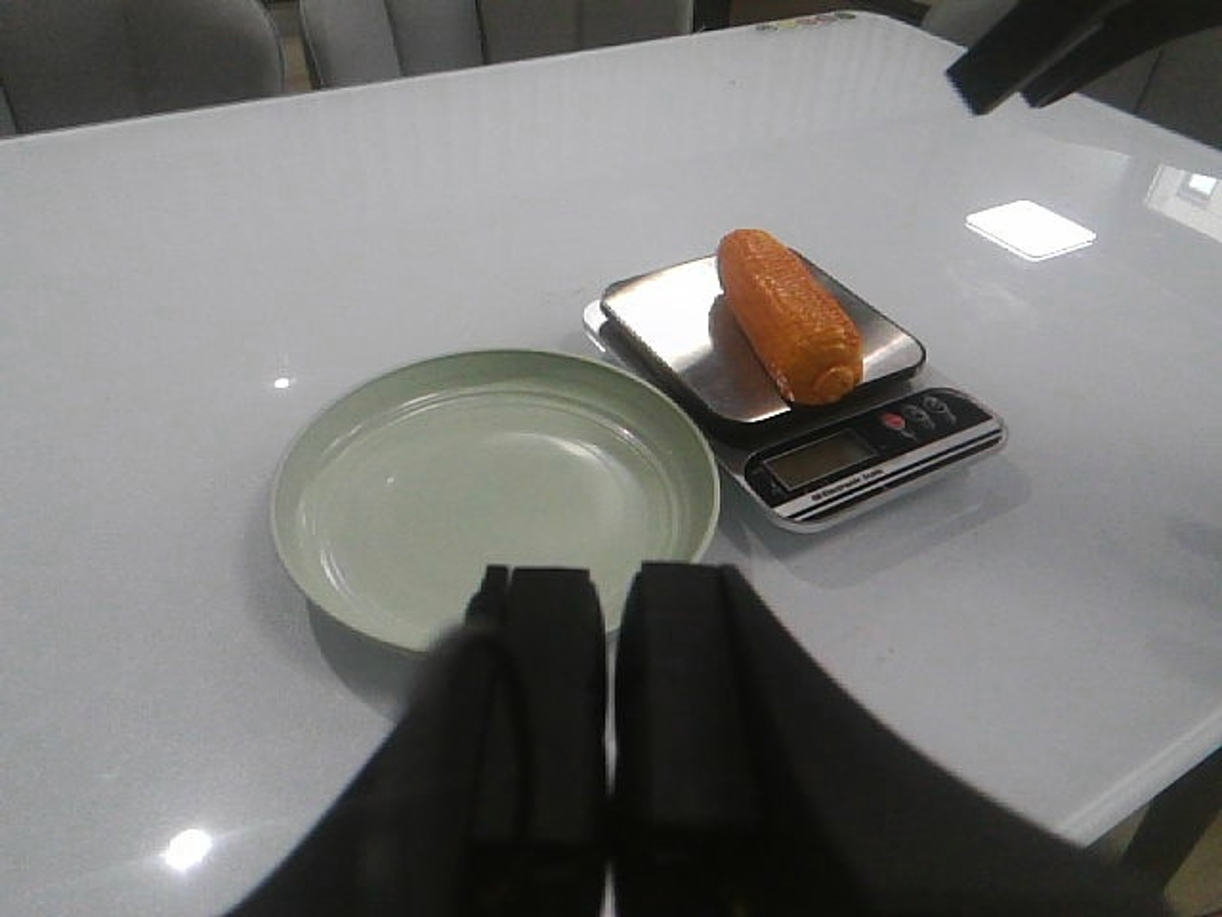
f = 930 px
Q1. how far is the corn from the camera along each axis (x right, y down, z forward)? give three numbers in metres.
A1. [0.089, -0.035, 0.432]

